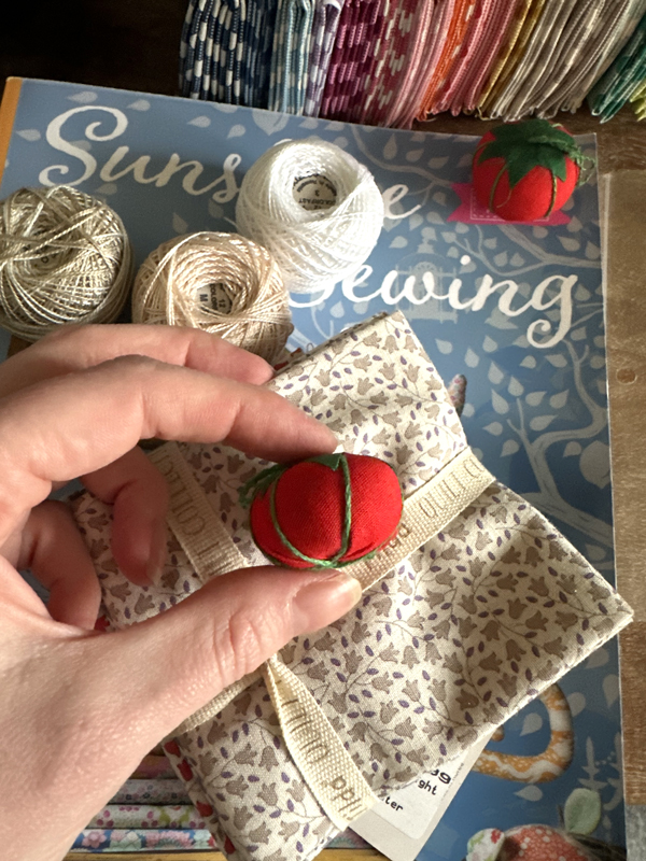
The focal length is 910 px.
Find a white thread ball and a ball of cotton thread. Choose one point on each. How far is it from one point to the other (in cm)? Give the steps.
White thread ball: pixel (311, 211), depth ~ 28.7 cm
Ball of cotton thread: pixel (216, 291), depth ~ 27.8 cm
Difference across the image ~ 3.9 cm
Depth difference = 28.7 - 27.8 = 0.9 cm
Distance = sqrt(difference across the image**2 + depth difference**2) = sqrt(3.9**2 + 0.9**2) = 4.0 cm
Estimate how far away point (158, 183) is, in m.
0.319
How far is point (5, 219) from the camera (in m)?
0.271
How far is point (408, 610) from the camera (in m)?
0.235
